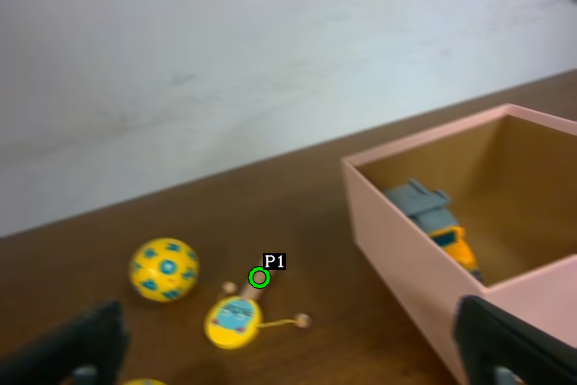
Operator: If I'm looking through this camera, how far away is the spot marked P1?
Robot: roughly 34.6 centimetres
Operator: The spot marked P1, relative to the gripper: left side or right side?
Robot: left
